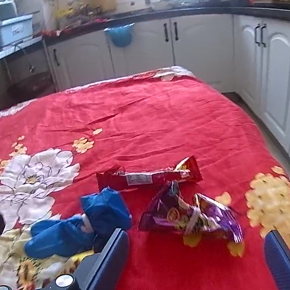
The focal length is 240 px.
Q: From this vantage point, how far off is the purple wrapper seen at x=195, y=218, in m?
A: 0.182 m.
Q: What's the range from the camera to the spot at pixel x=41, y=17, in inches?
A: 59.7 in.
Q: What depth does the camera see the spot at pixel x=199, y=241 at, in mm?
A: 187 mm.
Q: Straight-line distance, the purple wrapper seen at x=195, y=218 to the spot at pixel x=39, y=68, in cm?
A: 168.0 cm.
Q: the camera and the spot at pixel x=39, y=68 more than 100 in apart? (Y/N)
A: N.
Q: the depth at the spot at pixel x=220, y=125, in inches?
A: 12.4 in.
